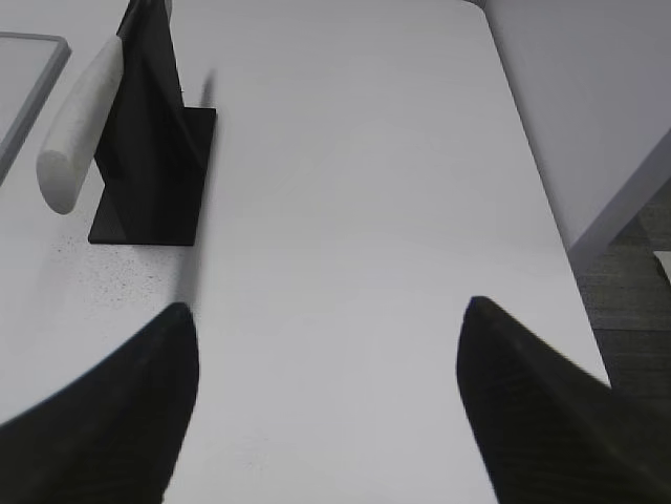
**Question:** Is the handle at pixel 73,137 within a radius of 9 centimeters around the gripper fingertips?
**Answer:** No.

